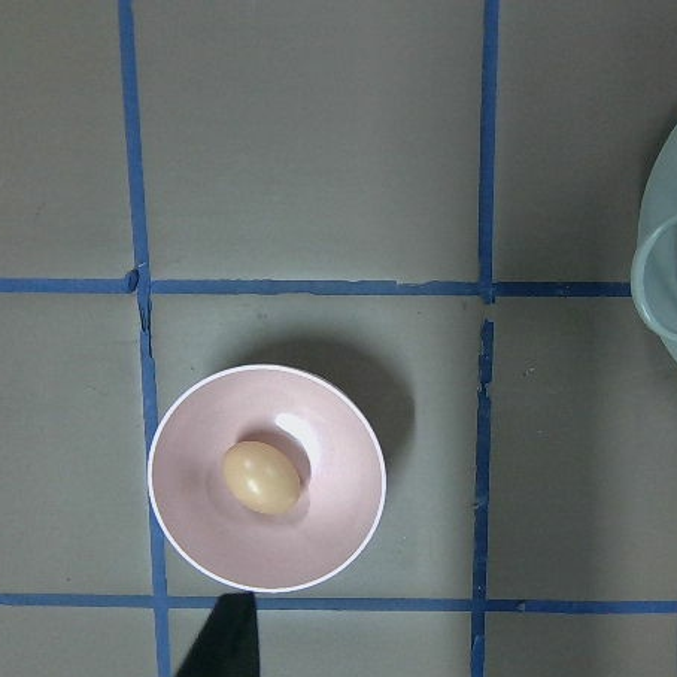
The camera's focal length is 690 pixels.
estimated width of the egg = 0.059 m
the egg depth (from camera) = 0.478 m
